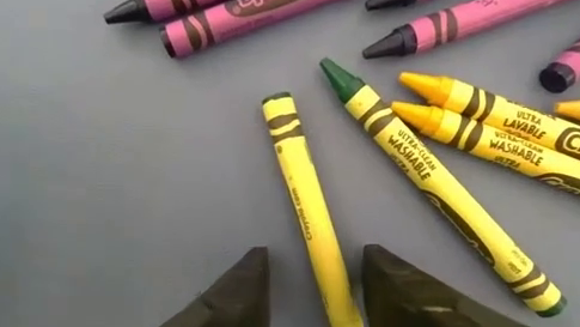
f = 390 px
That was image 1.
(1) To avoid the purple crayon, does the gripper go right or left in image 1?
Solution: Left.
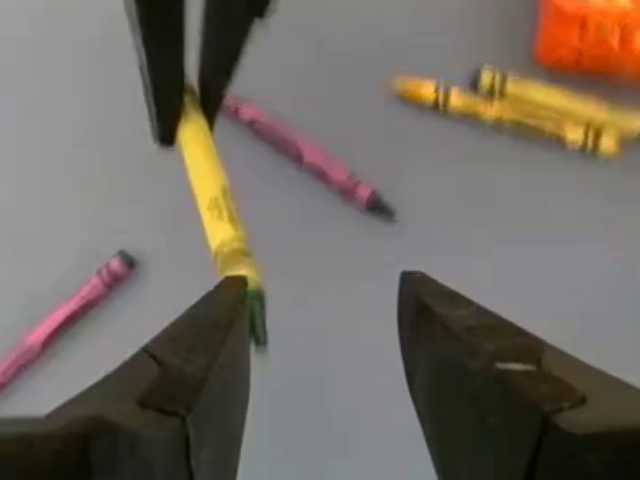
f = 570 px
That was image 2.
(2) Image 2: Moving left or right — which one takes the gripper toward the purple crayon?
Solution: Left.
